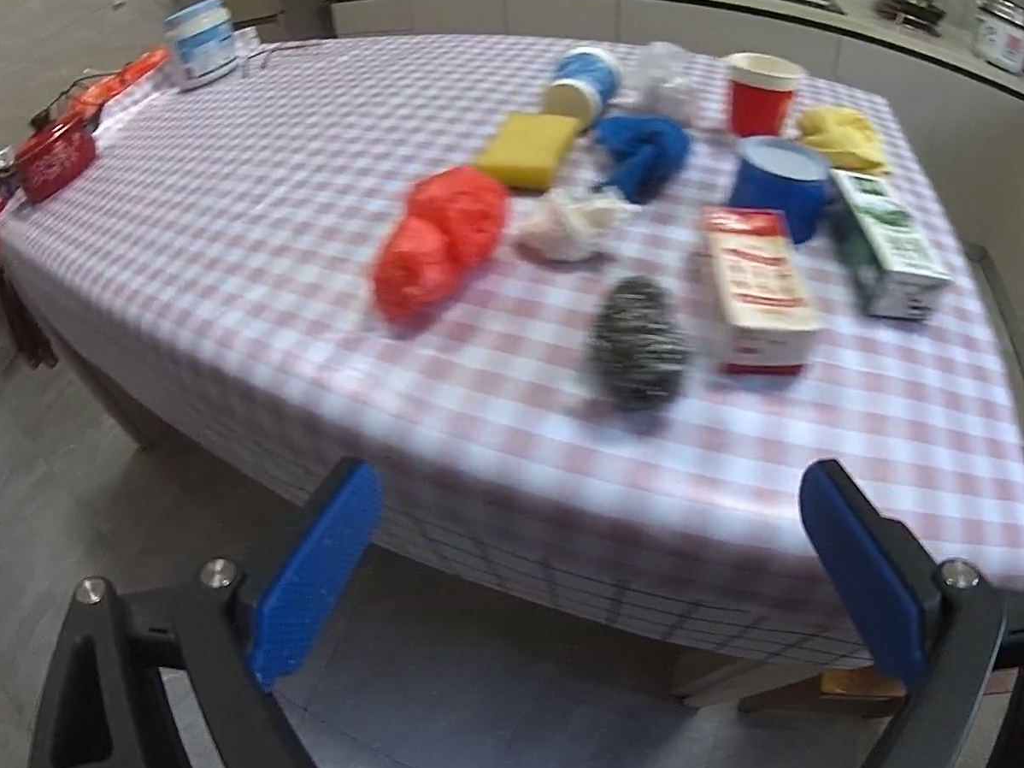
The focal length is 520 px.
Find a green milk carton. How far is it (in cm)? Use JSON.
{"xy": [887, 239], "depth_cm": 29.9}
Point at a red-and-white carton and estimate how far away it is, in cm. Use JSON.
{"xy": [759, 290], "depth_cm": 27.1}
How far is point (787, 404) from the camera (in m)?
0.255
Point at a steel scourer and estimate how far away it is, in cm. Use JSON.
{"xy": [637, 351], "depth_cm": 22.9}
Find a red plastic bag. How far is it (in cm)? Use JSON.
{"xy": [443, 239], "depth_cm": 28.4}
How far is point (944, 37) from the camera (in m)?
1.539
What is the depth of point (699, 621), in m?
0.299
